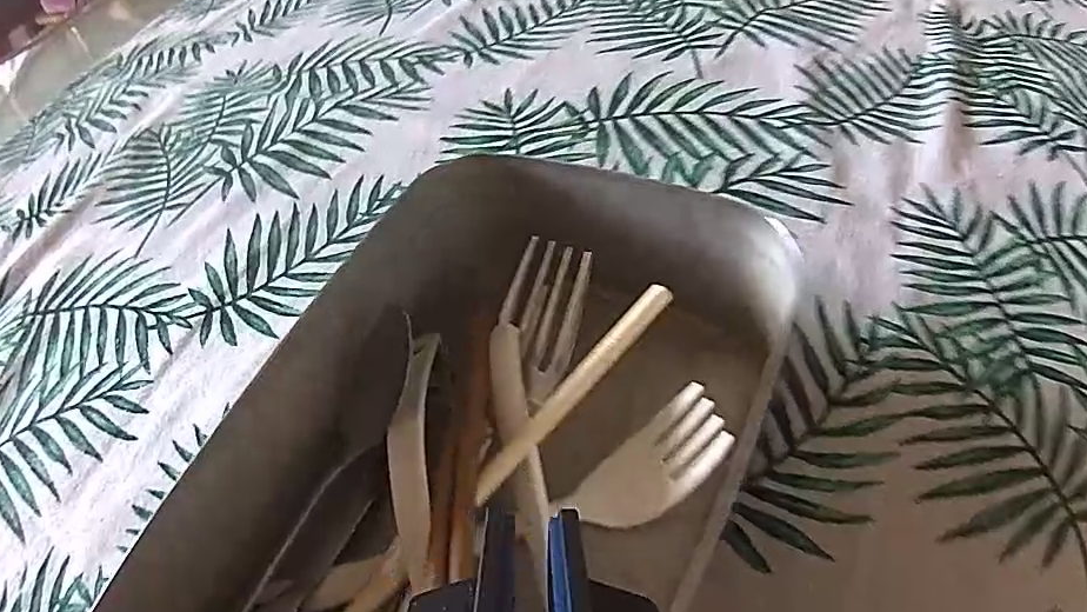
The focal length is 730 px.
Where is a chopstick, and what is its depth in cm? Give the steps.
Location: (648, 307)
Opposite edges: (471, 502), (665, 288)
Apparent span = √((665 − 471)² + (502 − 288)²) = 289 px
Physical span ≈ 8.1 cm
Distance from the camera = focal length × physical span ÷ apparent span = 730 × 8.1 ÷ 289 = 20.5 cm
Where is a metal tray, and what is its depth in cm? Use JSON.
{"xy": [446, 254], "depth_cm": 23.6}
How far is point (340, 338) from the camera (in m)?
0.207
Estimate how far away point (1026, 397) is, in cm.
20.5
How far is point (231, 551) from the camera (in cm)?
18.2
